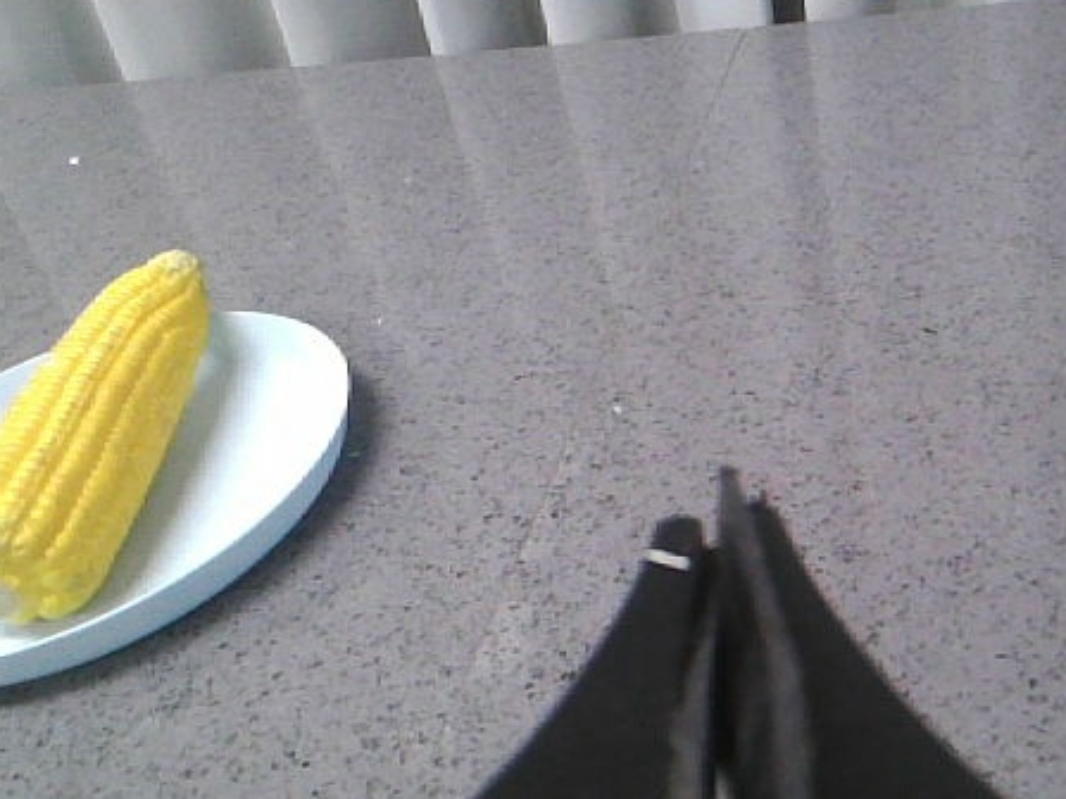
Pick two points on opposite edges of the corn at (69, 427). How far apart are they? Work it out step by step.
Real size ≈ 5.3 cm
Edge pixels: (15, 400), (155, 470)
Size in the image = √((155 - 15)² + (470 - 400)²) = 157 px
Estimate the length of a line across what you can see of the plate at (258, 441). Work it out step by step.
Real size ≈ 15.4 cm
Edge pixels: (10, 683), (327, 341)
Size in the image = √((327 - 10)² + (683 - 341)²) = 466 px
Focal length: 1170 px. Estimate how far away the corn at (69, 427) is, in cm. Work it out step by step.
Distance from the camera = focal length · real size / size in the image = 1170 · 5.3 / 157 = 39.5 cm
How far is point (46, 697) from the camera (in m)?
0.344
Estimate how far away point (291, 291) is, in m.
0.543
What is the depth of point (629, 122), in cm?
65.6
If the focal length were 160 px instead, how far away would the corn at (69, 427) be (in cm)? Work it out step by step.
Distance from the camera = focal length · real size / size in the image = 160 · 5.3 / 157 = 5.4 cm
